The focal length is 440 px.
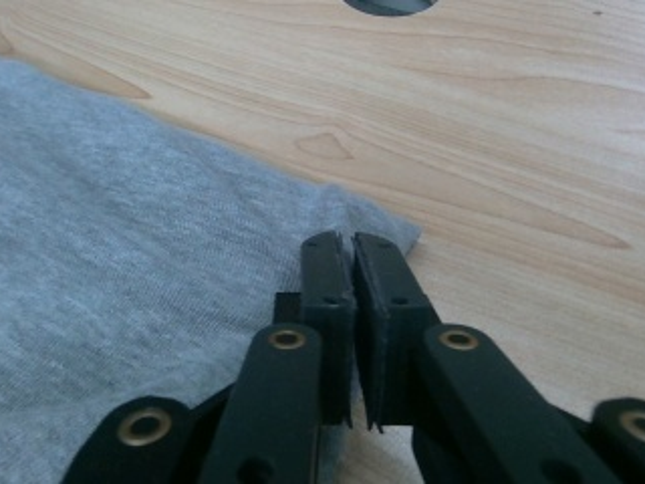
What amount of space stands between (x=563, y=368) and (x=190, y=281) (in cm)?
10.4

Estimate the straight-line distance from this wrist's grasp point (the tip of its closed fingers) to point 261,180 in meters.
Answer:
0.040

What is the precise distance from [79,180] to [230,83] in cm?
7.2

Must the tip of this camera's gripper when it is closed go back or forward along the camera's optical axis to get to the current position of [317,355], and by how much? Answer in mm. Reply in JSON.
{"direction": "back", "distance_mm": 48}

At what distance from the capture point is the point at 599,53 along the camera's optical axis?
177 millimetres

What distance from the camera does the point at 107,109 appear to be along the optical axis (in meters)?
0.148

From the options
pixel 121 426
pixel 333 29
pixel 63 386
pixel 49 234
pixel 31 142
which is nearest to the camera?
pixel 121 426

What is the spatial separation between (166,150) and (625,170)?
0.153 m

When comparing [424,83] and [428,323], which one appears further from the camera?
[424,83]

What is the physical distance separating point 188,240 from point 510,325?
9.4 cm

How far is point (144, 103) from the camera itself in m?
0.169

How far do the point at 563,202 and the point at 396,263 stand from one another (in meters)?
0.090

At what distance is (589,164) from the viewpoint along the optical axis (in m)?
0.153

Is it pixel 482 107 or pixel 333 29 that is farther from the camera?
pixel 333 29

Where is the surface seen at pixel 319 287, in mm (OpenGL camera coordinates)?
(-1, -8, -79)

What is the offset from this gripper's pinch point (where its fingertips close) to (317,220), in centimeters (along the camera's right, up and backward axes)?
(-0.6, 1.2, -0.8)

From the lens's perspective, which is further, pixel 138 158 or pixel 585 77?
pixel 585 77

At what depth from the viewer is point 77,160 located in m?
0.134

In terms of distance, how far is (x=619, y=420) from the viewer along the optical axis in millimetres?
55

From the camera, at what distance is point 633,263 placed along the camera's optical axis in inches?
5.38

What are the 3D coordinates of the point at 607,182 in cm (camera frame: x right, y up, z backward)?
(9.6, 2.0, -15.0)

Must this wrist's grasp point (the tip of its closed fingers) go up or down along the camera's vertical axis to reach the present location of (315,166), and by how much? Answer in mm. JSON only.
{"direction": "up", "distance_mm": 33}

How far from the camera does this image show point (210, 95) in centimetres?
17.0

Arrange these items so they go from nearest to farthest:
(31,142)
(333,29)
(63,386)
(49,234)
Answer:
(63,386)
(49,234)
(31,142)
(333,29)

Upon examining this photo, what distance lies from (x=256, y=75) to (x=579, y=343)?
0.146m

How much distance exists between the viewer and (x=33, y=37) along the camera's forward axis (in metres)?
0.188

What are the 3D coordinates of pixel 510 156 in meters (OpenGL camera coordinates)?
(0.066, 0.030, -0.155)
